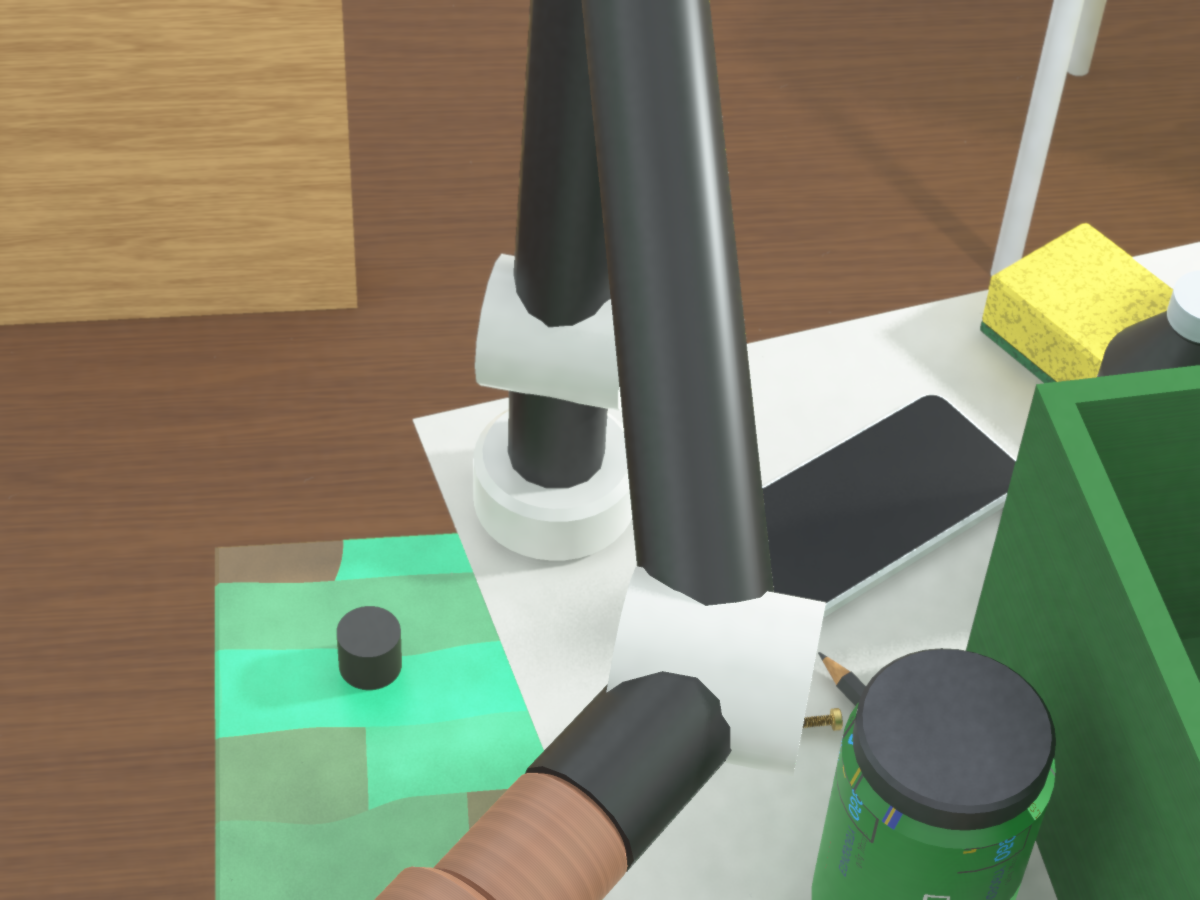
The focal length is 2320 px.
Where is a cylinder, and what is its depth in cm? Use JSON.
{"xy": [369, 647], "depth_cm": 97.4}
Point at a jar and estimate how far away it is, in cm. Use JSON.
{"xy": [937, 783], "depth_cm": 81.6}
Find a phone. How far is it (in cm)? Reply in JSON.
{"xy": [881, 501], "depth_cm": 106.0}
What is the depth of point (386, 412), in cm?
233.5
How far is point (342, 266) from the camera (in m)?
2.38
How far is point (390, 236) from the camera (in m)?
2.51
